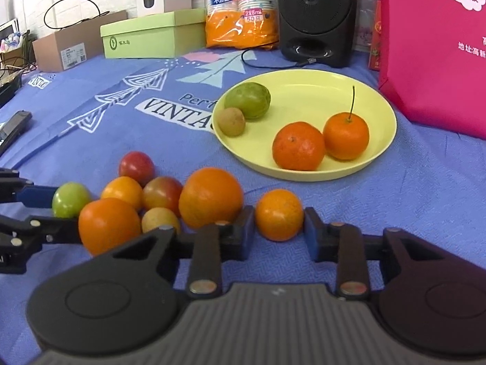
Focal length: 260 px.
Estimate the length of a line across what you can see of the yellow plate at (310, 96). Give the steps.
True size ≈ 17.7 cm
Edges: (213, 125), (396, 125)
Apparent size = 396 - 213 = 183 px
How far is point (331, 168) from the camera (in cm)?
20.7
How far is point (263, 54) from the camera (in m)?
0.447
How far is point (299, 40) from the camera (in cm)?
39.1
